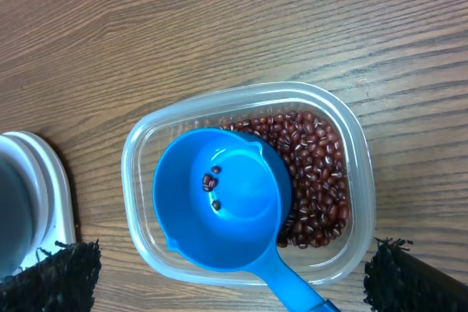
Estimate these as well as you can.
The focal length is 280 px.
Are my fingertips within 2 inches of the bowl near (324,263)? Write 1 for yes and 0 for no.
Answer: 0
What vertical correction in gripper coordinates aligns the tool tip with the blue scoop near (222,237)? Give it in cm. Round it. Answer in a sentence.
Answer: For the arm to point straight at the blue scoop near (222,237), its up/down shift in the end effector's frame is 6 centimeters down.
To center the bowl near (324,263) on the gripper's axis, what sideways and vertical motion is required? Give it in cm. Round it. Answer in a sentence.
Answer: The sideways and vertical offset from the gripper's axis to the bowl near (324,263) is 5 centimeters right and 5 centimeters down.
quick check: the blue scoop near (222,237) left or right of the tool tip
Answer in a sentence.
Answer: To reach the blue scoop near (222,237), the hand has to go left.
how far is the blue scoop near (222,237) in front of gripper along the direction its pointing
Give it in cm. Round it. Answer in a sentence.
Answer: Depth-wise, along the approach, the blue scoop near (222,237) lies in front of the fingers by 8 centimeters.
